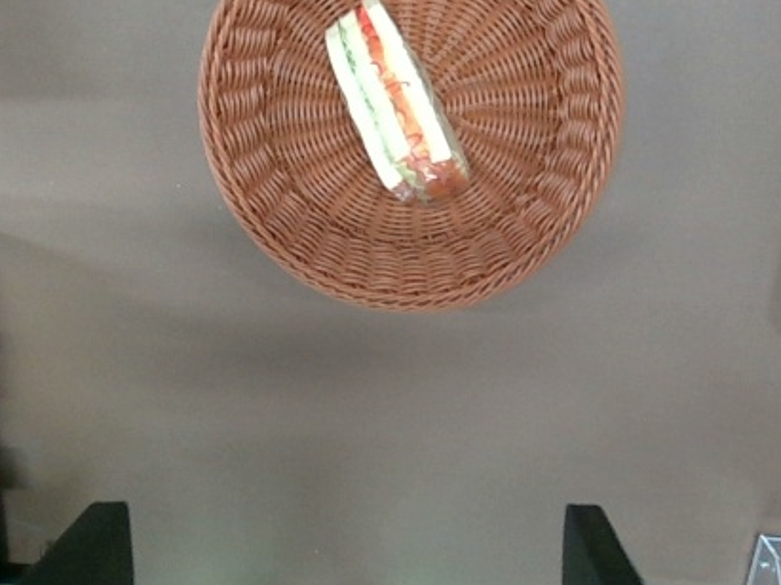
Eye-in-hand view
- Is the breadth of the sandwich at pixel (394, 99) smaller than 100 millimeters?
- yes
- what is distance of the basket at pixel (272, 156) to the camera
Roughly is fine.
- 564 millimeters
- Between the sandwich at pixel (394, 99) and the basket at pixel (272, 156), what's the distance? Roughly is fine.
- 139 millimeters
